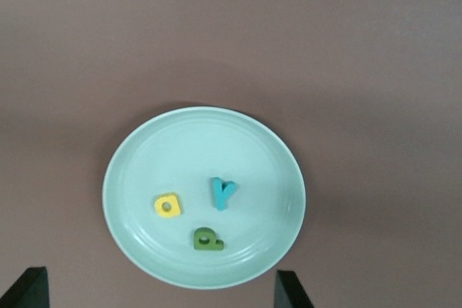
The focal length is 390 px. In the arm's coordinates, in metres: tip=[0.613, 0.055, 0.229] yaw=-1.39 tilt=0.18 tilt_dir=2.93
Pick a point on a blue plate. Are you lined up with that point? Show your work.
Blue plate: pixel (186, 147)
Where the gripper would land: (192, 136)
Offset right in the picture ≈ -0.006 m
Offset up in the picture ≈ -0.012 m
Picture right, in the arm's axes = (cos(yaw), sin(yaw)) = (cos(-1.39), sin(-1.39)) = (0.180, -0.984)
Picture up, in the arm's axes = (-sin(yaw), cos(yaw)) = (0.984, 0.180)
Move = offset right × picture right + offset up × picture up = -0.006 × (0.180, -0.984) + (-0.012) × (0.984, 0.180) = (-0.013, 0.004) m
Target = tip + move = (0.613, 0.055) + (-0.013, 0.004) = (0.600, 0.059) m
Distance to move = √((-0.013)² + 0.004²) = 0.014 m
Lined up (within 0.02 m)? 0.014 < 0.02, so yes
